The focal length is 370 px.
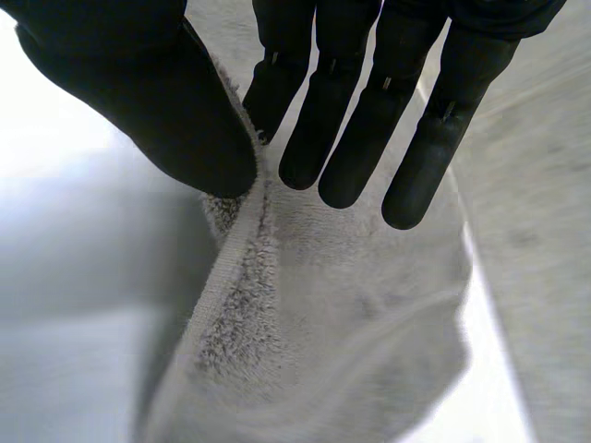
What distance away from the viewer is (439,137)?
118 millimetres

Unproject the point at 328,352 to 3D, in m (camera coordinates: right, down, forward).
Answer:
(0.026, 0.096, 0.261)

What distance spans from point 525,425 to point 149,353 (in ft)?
1.88

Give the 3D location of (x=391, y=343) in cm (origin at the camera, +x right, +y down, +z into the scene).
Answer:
(8.8, 11.2, 32.3)

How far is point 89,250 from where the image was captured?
0.17 meters

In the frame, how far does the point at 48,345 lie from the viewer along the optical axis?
0.474 feet

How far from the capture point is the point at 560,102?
51.6 cm

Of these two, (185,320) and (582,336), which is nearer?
(185,320)

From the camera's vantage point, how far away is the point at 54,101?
177 millimetres

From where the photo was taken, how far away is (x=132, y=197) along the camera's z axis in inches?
7.48

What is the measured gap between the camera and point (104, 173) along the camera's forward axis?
18.3cm

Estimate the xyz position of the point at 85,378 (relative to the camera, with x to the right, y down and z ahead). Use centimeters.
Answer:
(-8.6, 6.7, 15.0)

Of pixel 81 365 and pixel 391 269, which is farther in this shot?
pixel 391 269

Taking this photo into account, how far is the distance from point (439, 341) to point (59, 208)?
375mm

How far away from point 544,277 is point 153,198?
0.55m

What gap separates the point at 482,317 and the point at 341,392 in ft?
1.15

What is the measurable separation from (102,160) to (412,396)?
30.7 centimetres

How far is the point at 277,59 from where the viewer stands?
130 millimetres

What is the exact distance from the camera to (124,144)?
196mm

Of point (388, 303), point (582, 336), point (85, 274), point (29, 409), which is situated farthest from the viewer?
point (582, 336)

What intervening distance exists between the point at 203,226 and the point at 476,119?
54.5cm

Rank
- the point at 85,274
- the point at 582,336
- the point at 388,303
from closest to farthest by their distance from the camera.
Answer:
the point at 85,274
the point at 388,303
the point at 582,336
